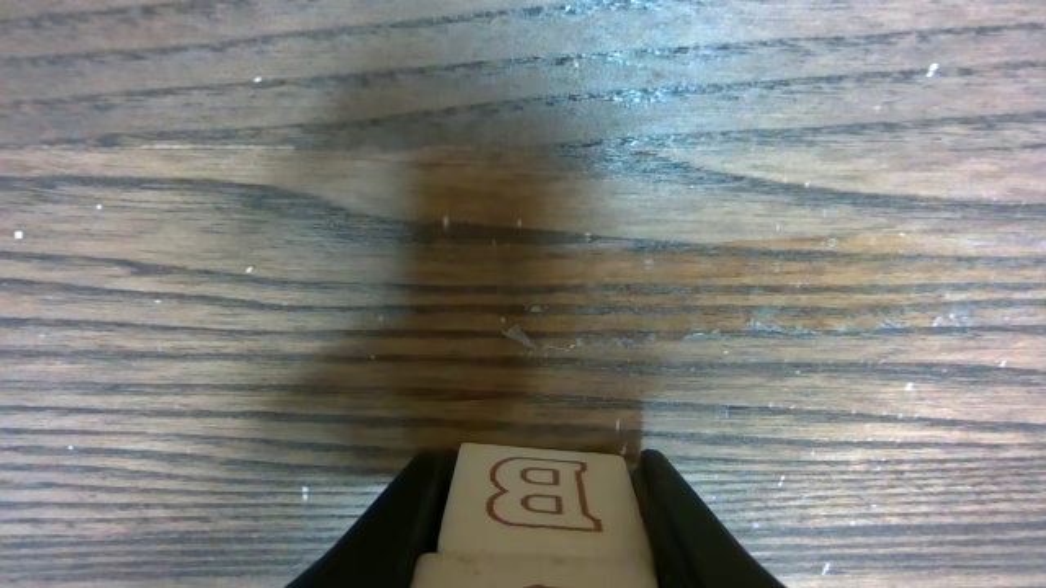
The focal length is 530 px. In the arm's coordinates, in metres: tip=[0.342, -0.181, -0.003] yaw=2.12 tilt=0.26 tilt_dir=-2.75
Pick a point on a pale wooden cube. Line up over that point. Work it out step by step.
Pale wooden cube: pixel (540, 503)
Where the gripper would land: (519, 483)
Offset right in the picture ≈ 0.002 m
Offset up in the picture ≈ 0.003 m
Picture right, in the arm's axes = (cos(yaw), sin(yaw)) = (cos(2.12), sin(2.12)) = (-0.522, 0.853)
Picture up, in the arm's axes = (-sin(yaw), cos(yaw)) = (-0.853, -0.522)
Move = offset right × picture right + offset up × picture up = 0.002 × (-0.522, 0.853) + 0.003 × (-0.853, -0.522) = (-0.004, 0.000) m
New position = tip + move = (0.342, -0.181) + (-0.004, 0.000) = (0.338, -0.181) m
Length of the move = √((-0.004)² + 0.000²) = 0.004 m
Lined up already (within 0.02 m)? 0.004 < 0.02, so yes
